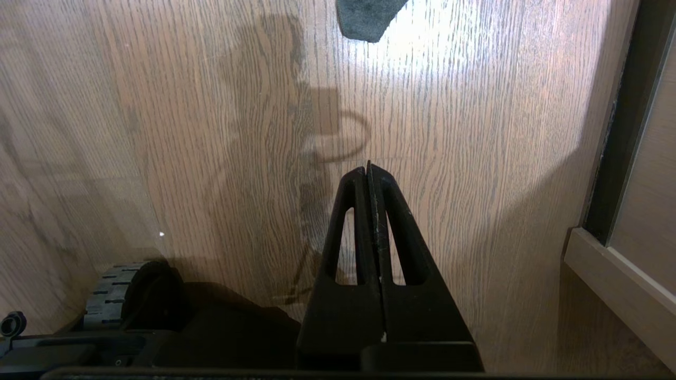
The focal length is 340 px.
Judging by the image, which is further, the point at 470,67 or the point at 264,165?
the point at 264,165

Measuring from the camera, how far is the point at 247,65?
16.32 inches

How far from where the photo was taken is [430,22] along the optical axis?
0.393 m

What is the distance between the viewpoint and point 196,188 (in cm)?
48.1

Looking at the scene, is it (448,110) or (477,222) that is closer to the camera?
(448,110)

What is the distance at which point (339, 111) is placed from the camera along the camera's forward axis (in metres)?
0.433

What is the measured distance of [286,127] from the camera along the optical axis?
44.3cm

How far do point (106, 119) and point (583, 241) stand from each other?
2.217 feet

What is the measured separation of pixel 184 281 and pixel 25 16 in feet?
1.313

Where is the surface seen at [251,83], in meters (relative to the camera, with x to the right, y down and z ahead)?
(-0.103, -0.129, 0.423)

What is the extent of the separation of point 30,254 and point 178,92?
0.379 meters

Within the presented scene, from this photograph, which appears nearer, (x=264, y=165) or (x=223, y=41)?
(x=223, y=41)

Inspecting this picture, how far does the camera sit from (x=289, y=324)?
1.873 feet

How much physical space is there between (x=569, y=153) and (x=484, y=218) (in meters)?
0.141

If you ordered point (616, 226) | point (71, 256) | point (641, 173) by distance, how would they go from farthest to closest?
1. point (71, 256)
2. point (616, 226)
3. point (641, 173)

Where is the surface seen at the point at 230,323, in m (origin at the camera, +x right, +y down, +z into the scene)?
(-0.152, 0.201, 0.494)

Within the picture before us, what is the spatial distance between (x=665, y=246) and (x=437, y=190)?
0.250 m

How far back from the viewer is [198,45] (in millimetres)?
407

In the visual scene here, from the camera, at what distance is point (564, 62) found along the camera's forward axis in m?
0.407

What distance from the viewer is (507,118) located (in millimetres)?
433

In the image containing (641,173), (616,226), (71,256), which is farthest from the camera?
(71,256)

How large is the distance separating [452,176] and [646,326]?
0.891 feet

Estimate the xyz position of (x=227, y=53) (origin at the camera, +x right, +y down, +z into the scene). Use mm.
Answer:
(-129, -161, 410)
